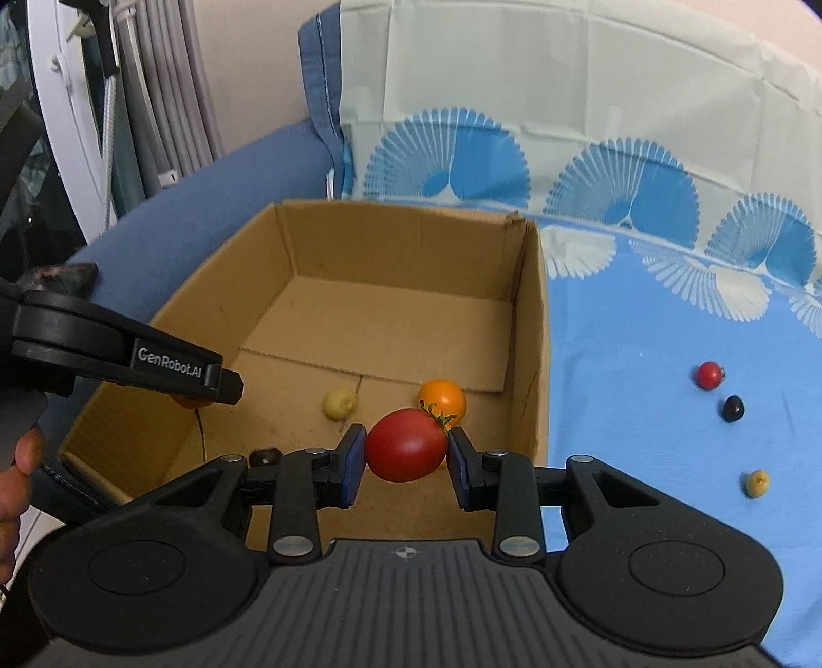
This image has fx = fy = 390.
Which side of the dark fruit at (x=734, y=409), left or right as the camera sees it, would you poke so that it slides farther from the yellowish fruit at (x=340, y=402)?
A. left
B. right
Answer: A
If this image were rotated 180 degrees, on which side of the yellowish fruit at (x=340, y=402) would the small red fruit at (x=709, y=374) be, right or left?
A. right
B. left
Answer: B
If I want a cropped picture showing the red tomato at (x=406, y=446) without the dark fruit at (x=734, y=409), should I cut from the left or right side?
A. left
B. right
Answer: B
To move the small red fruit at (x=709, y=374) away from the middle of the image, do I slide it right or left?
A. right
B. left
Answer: A
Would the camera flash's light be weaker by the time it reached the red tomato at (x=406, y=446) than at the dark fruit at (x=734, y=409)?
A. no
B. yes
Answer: A
